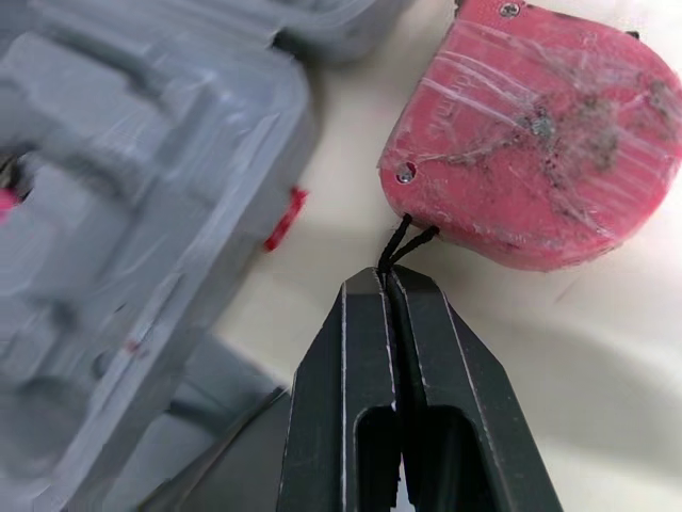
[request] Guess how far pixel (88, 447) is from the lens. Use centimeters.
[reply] 9.2 centimeters
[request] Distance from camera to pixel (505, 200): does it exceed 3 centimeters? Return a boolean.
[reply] True
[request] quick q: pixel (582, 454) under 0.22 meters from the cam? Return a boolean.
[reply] True
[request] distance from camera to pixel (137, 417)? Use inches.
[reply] 3.9 inches
